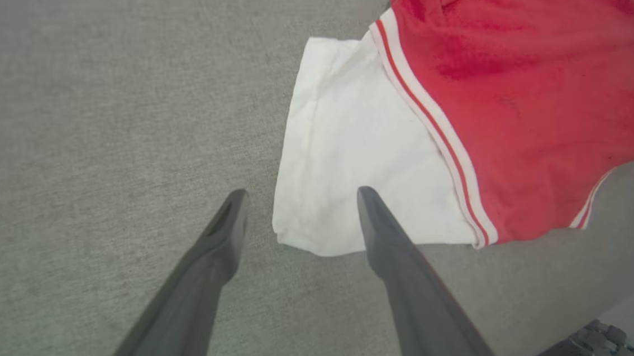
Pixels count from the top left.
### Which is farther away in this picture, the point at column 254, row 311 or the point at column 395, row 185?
It's the point at column 395, row 185.

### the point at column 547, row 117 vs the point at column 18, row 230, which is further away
Probably the point at column 547, row 117.

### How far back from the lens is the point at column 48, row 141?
149 millimeters, roughly.

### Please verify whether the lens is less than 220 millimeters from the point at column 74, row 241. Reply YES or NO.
YES

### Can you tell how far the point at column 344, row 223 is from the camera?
Approximately 162 millimeters.

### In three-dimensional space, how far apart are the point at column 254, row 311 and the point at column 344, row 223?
My estimate is 70 millimeters.

